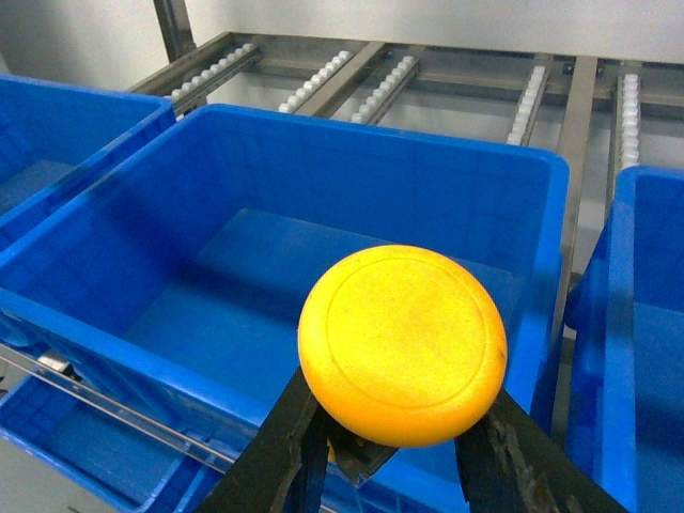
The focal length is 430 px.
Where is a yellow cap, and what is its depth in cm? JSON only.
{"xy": [402, 337], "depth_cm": 7.1}
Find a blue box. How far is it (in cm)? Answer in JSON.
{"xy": [169, 278], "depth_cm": 54.2}
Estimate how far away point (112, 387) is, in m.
0.404
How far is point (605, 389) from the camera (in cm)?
23.7
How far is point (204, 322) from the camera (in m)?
0.504
